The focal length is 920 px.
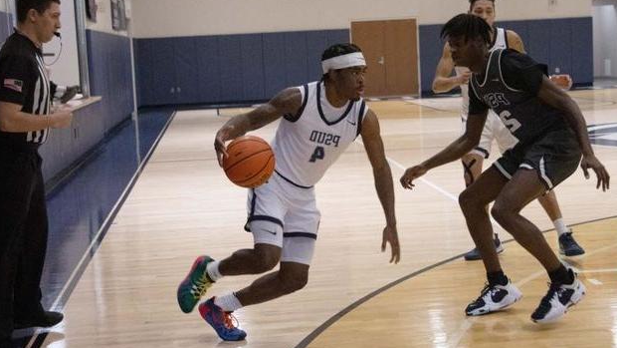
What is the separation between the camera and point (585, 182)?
9745 mm

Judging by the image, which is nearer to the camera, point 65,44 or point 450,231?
point 450,231

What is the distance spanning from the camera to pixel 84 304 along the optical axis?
563cm

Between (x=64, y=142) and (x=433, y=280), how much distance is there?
7.82 meters

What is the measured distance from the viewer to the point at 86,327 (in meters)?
5.13

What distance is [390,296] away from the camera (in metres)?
5.51

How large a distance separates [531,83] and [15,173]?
8.58 feet

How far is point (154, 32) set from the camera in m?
27.4

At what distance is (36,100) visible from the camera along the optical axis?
15.0 feet

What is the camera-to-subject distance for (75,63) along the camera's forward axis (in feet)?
50.8

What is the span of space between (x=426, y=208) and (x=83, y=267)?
11.1ft

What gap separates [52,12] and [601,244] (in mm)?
4162

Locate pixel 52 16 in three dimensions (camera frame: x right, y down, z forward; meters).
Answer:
(-1.31, -0.81, 4.67)

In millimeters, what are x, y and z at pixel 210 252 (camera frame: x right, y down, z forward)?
(-753, 604, 7038)

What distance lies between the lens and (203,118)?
74.1 ft

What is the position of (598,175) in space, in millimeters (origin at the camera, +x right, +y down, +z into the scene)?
(1397, 9, 4430)

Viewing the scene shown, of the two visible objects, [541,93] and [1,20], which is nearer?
[541,93]

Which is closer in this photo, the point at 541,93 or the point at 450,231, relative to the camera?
the point at 541,93

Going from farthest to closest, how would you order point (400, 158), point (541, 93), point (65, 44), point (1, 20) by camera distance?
point (65, 44), point (400, 158), point (1, 20), point (541, 93)

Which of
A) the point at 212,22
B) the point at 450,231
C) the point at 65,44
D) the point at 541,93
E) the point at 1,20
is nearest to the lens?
the point at 541,93

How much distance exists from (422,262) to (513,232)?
5.73 ft

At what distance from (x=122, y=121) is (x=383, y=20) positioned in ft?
31.0

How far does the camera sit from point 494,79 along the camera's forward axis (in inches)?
187
